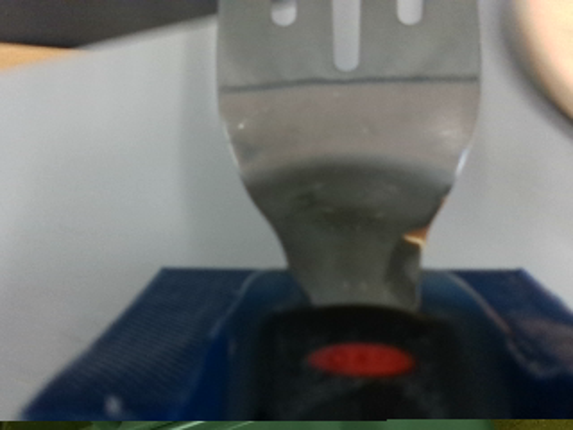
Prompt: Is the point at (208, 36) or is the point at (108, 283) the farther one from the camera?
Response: It would be the point at (208, 36).

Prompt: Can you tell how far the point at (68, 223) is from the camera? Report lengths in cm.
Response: Roughly 14.8 centimeters.

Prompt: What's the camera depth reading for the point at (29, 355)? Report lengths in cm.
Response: Looks like 13.7 centimeters.

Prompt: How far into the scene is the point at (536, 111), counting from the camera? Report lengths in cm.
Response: Roughly 15.5 centimeters.

